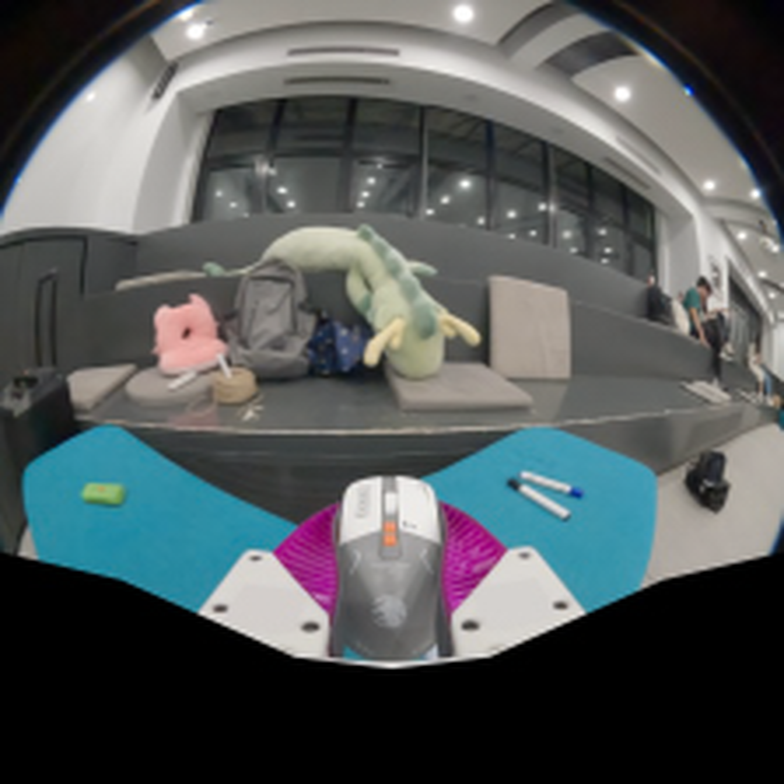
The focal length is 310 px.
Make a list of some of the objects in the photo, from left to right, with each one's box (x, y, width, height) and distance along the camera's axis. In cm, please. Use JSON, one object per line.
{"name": "gray seat cushion", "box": [126, 368, 88, 38], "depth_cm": 79.5}
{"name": "pink plush toy", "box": [154, 294, 74, 80], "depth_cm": 102.6}
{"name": "gray backpack", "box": [224, 262, 91, 116], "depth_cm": 101.1}
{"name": "green dragon plush toy", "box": [262, 224, 218, 154], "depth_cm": 95.3}
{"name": "dark blue bag", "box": [308, 315, 63, 63], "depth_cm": 108.6}
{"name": "gray seat cushion", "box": [385, 364, 147, 46], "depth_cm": 102.3}
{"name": "gray seat cushion", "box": [490, 276, 80, 102], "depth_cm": 128.7}

